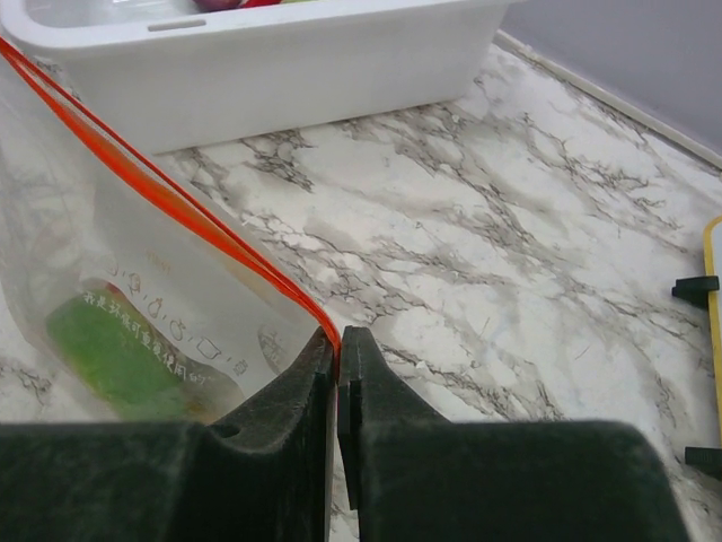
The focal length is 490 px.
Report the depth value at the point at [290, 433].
Approximately 0.069 metres

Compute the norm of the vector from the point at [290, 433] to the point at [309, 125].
Approximately 0.451 metres

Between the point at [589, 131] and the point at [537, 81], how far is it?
Approximately 0.089 metres

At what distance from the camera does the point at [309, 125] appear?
Approximately 0.486 metres

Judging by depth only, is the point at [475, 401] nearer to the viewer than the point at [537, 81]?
Yes

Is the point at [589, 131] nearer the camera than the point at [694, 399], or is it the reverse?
The point at [694, 399]

